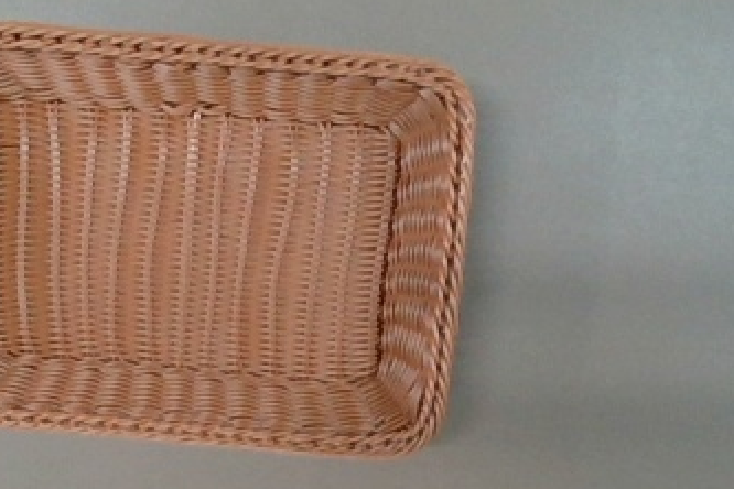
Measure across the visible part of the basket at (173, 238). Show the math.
Real size ≈ 24.1 cm
Edge pixels: (159, 436), (193, 39)
Apparent size = √((193 − 159)² + (436 − 39)²) = 398 px
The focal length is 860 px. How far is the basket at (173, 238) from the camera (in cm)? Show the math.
Distance from the camera = focal length × real size / apparent size = 860 × 24.1 / 398 = 52.1 cm
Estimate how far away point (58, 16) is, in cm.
55.2
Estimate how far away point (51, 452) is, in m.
0.599
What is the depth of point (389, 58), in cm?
50.0
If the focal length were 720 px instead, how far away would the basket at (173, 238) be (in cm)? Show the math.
Distance from the camera = focal length × real size / apparent size = 720 × 24.1 / 398 = 43.6 cm
